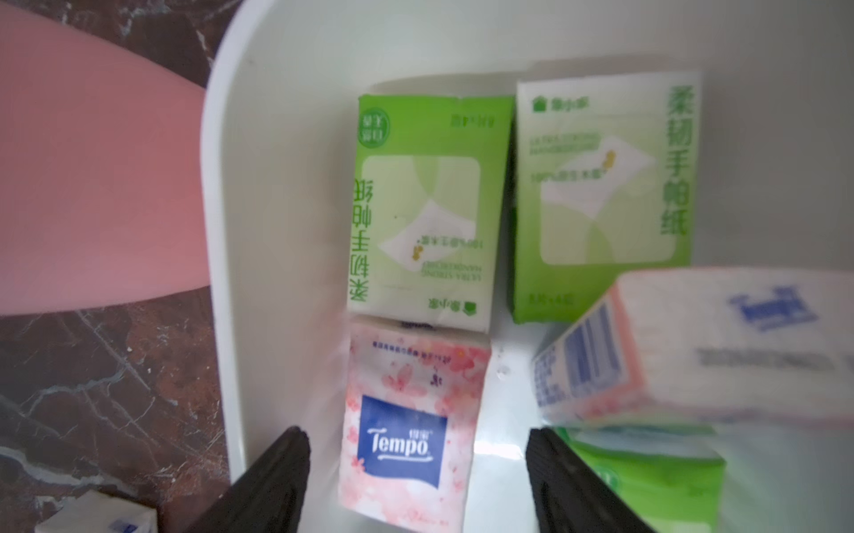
Toward which side of the frame must the pink bottle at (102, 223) be moved to get to the pink floral pocket tissue packet? Say left or right.

right

To put the pink bottle at the pink floral pocket tissue packet, which way in the frame must it move? Answer with up or down.

down

